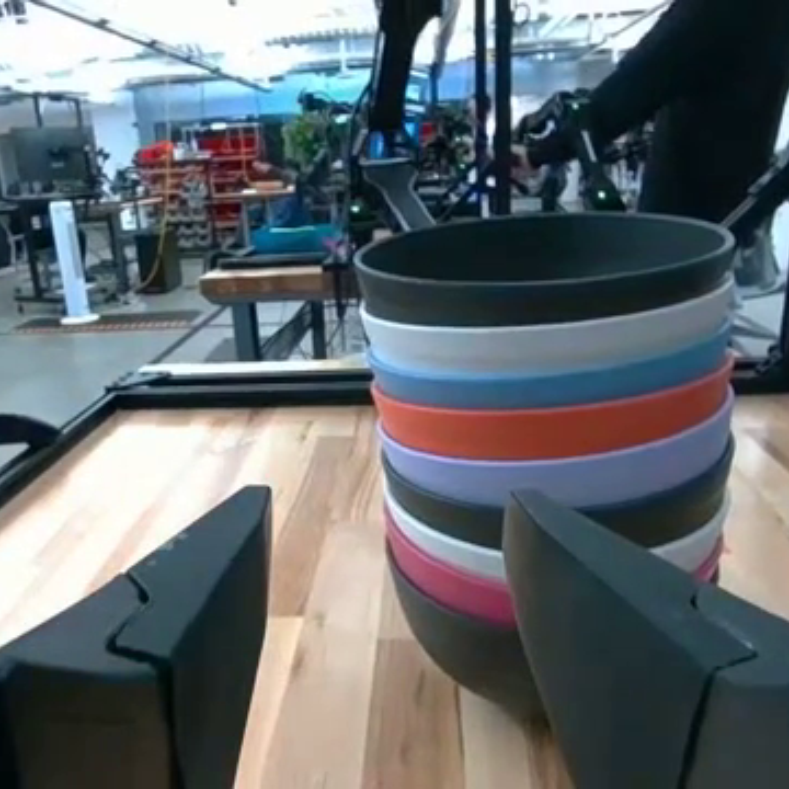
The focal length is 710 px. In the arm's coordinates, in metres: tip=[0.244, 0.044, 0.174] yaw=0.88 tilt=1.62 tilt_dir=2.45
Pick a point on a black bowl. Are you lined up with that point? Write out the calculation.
Black bowl: pixel (577, 255)
Spot straight below the gripper: below the image
Offset right in the image ≈ 0.102 m
Offset up in the image ≈ 0.240 m
Image right, in the arm's axes = (cos(yaw), sin(yaw)) = (cos(0.88), sin(0.88)) = (0.637, 0.771)
Image up, in the arm's axes = (-sin(yaw), cos(yaw)) = (-0.771, 0.637)
Move = offset right × image right + offset up × image up = 0.102 × (0.637, 0.771) + 0.240 × (-0.771, 0.637) = (-0.120, 0.232) m
Target = tip + move = (0.244, 0.044) + (-0.120, 0.232) = (0.124, 0.276) m
Length of the move = √((-0.120)² + 0.232²) = 0.261 m
Lined up (within 0.02 m)? 0.261 ≥ 0.02, so no
